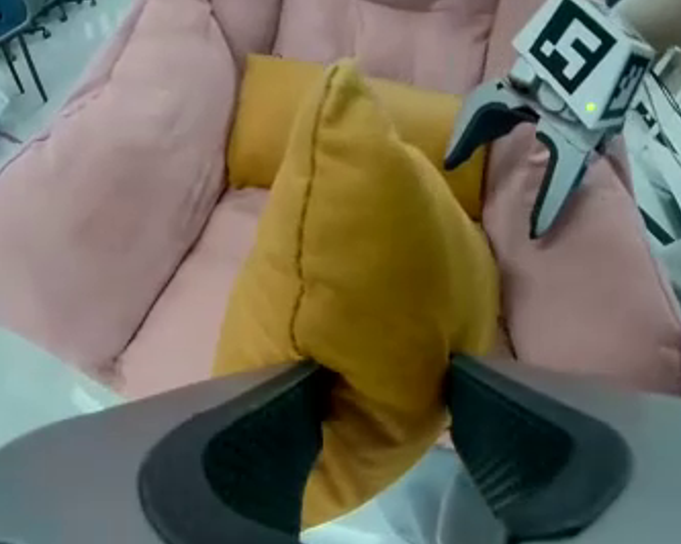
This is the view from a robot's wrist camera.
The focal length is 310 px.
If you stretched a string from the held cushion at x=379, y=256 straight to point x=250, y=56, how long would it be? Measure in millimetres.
386
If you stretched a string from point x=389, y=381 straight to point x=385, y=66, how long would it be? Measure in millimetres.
466
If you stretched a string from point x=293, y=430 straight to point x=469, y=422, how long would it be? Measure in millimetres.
61
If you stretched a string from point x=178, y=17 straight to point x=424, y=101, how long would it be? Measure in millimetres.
328
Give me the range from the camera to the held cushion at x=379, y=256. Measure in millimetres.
104
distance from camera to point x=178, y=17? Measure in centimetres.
27.5
